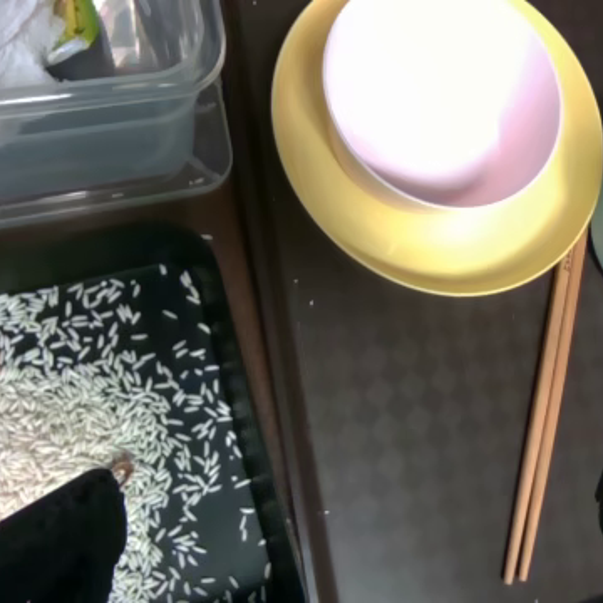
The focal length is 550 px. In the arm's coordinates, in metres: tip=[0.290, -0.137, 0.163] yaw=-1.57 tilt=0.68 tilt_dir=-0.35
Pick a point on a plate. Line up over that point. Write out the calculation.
Plate: pixel (471, 252)
Where the gripper would land: (259, 436)
Offset right in the picture: about 0.110 m
Offset up in the picture: about 0.095 m
Picture right, in the arm's axes = (cos(yaw), sin(yaw)) = (cos(-1.57), sin(-1.57)) = (0.001, -1.000)
Picture up, in the arm's axes = (-sin(yaw), cos(yaw)) = (1.000, 0.001)
Move = offset right * picture right + offset up * picture up = 0.110 * (0.001, -1.000) + 0.095 * (1.000, 0.001) = (0.095, -0.110) m
Goal = tip + move = (0.290, -0.137) + (0.095, -0.110) = (0.385, -0.247) m
Distance to move = sqrt(0.095^2 + (-0.110)^2) = 0.145 m
Already lined up (within 0.02 m)? 0.145 >= 0.02, so no
